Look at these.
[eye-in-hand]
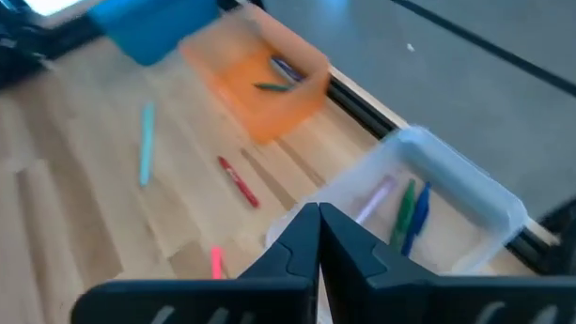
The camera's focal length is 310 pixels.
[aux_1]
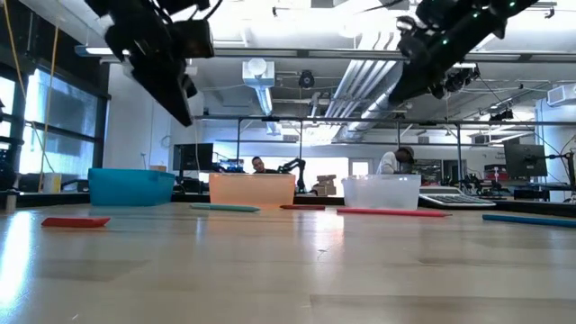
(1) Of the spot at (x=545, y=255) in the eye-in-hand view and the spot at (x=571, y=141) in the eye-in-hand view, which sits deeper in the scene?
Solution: the spot at (x=571, y=141) in the eye-in-hand view
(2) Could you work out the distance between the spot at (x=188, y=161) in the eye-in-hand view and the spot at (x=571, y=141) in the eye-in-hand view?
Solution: ~1.58 m
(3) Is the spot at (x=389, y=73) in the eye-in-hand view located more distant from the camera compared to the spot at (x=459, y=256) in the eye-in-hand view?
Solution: yes
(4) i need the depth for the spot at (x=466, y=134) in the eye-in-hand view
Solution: ~1.35 m
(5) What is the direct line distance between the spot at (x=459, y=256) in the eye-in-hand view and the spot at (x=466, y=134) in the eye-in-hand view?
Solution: ~1.26 m
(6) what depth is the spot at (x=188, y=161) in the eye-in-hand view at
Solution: ~0.39 m
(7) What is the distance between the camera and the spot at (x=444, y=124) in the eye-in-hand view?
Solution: ~1.39 m
